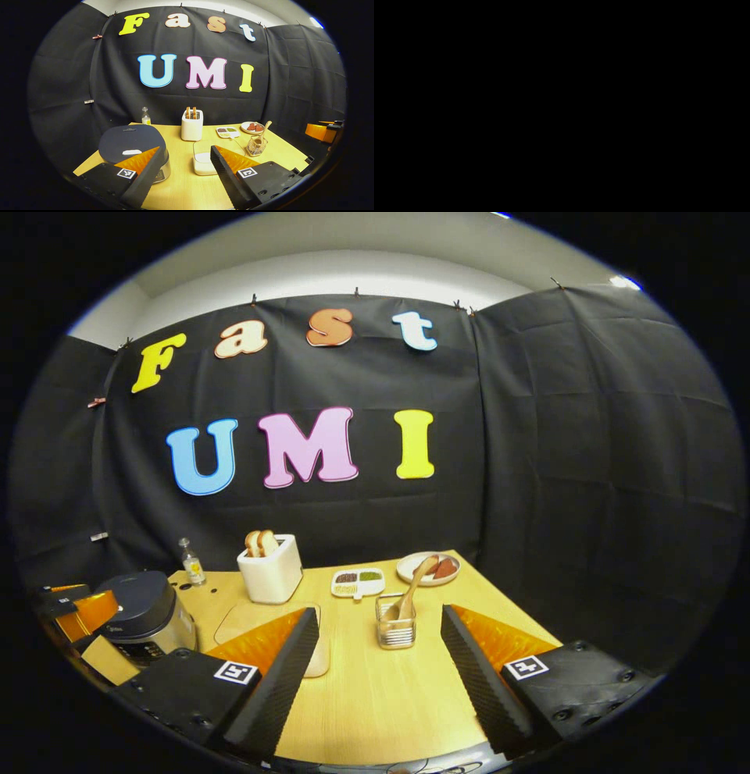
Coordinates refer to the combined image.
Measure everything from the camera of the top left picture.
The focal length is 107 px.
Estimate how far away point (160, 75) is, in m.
0.807
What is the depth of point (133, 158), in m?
0.093
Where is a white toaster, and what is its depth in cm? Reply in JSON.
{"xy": [192, 125], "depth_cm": 56.0}
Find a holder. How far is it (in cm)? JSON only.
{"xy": [256, 144], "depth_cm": 35.5}
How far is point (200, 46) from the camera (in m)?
0.797
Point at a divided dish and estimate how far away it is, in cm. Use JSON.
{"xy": [227, 131], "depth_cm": 67.2}
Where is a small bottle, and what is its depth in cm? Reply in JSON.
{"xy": [145, 117], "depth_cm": 69.9}
